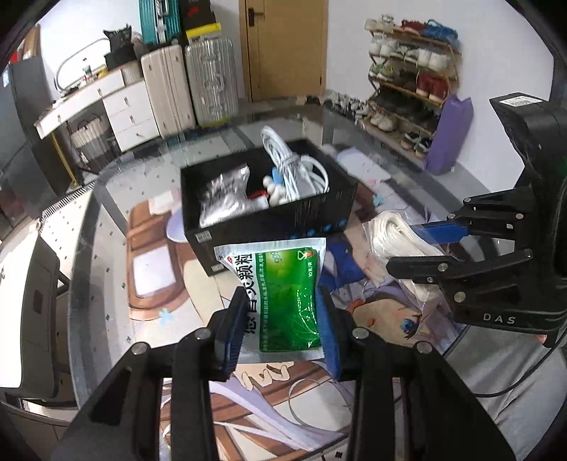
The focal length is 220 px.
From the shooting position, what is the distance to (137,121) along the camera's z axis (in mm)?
1145

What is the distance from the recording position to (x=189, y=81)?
1123 mm

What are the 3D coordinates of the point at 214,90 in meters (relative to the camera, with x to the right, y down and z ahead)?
(-0.483, -1.035, 1.233)

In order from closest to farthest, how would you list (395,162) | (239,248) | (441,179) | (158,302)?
1. (239,248)
2. (158,302)
3. (395,162)
4. (441,179)

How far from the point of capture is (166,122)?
1.265 metres

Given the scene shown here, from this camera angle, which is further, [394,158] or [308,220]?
[394,158]

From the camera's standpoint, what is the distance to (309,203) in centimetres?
20.1

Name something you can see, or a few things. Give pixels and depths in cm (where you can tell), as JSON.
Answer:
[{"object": "black box", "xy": [247, 227], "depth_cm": 19.3}, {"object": "anime-print mat", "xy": [149, 262], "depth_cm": 23.5}, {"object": "round glass table", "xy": [88, 220]}, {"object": "clear plastic bag", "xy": [223, 191]}, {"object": "shoe rack", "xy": [407, 88], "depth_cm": 102.0}]

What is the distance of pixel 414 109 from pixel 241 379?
1.701 metres

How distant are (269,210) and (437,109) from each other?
1600 mm

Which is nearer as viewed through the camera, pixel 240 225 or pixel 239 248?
pixel 239 248

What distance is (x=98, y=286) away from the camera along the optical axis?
65.2cm

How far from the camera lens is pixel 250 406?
0.468ft

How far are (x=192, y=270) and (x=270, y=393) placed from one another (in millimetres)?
155

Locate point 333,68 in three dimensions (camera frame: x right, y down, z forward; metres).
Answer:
(0.548, -1.780, 1.761)

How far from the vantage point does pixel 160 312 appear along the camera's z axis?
0.196 meters

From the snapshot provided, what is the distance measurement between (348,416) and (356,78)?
7.604ft

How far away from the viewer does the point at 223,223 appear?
6.99 inches
